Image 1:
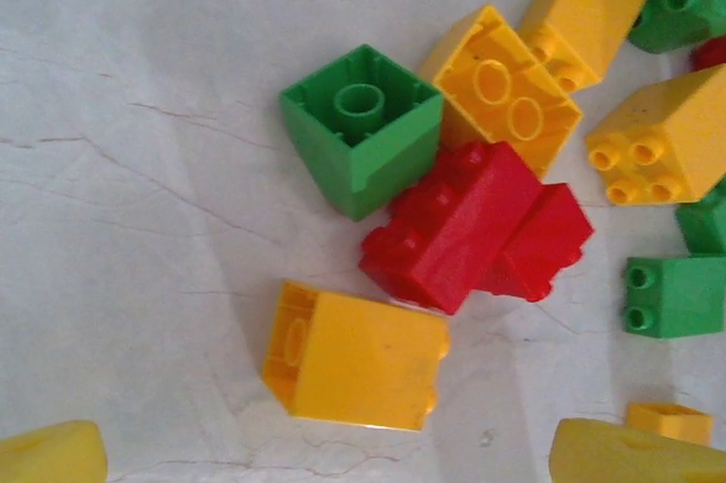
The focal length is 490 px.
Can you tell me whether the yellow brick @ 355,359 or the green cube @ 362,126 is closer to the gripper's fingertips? yellow brick
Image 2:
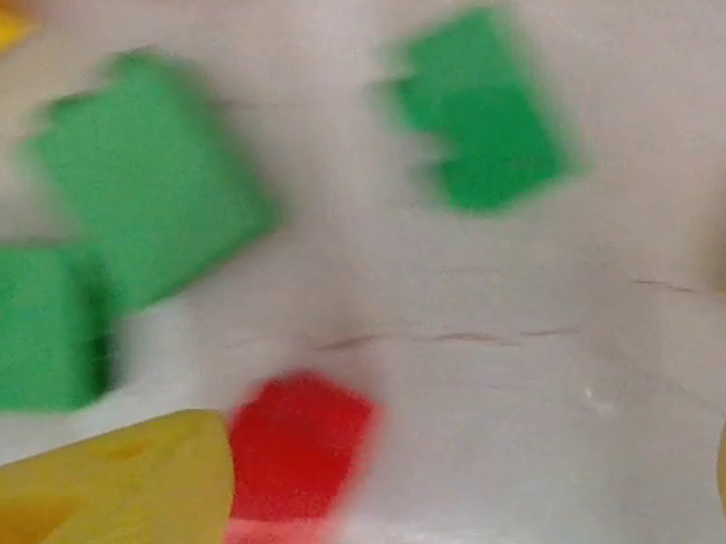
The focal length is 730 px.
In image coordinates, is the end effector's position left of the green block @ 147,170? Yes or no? No
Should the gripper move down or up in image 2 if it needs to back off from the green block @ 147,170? down
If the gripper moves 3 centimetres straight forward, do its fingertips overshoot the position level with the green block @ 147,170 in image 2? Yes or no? No
